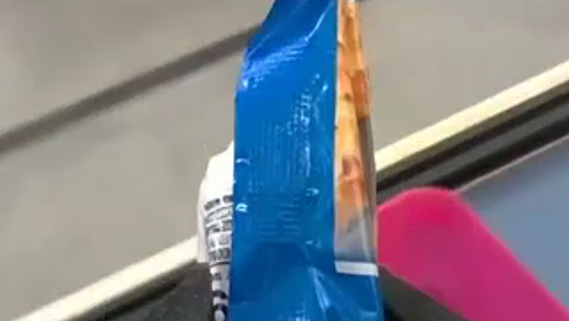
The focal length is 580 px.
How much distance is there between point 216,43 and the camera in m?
1.647

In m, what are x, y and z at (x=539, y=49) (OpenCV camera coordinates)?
(0.629, -0.275, 1.500)

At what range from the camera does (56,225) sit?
1353mm

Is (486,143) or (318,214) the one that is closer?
(318,214)

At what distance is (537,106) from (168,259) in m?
0.209

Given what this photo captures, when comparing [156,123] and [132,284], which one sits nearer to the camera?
[132,284]

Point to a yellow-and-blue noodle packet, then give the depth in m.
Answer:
[307, 220], 0.082 m

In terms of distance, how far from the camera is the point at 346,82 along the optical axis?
8.9cm

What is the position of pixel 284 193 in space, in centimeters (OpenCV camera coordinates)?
(0.0, 0.5, 8.3)

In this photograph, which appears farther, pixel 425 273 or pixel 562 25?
pixel 562 25

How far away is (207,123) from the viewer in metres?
1.479

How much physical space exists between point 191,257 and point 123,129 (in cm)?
128.3

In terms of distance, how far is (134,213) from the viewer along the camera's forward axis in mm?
1346

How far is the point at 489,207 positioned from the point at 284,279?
0.244 meters

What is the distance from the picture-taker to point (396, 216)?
0.780ft

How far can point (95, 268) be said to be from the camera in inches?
49.99

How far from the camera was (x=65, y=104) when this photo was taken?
1.591 meters

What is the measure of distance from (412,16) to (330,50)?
1.625 meters
